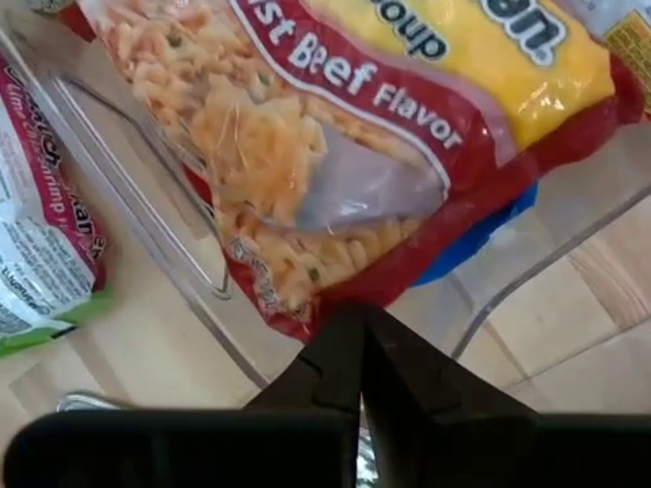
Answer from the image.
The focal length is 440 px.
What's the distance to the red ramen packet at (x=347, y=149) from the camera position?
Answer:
The red ramen packet at (x=347, y=149) lies at roughly 10.5 cm from the camera.
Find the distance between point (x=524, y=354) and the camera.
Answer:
Seen from the camera, point (x=524, y=354) lies at a depth of 19.9 cm.
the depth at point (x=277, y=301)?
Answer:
Point (x=277, y=301) sits 10.5 cm from the camera.
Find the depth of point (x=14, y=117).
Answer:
The depth of point (x=14, y=117) is 18.5 cm.
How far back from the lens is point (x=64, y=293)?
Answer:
The camera sees point (x=64, y=293) at a depth of 18.0 cm.
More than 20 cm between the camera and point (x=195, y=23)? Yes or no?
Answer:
no
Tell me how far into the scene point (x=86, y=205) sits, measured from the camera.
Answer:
Along the camera's viewing axis, point (x=86, y=205) is 21.8 cm out.
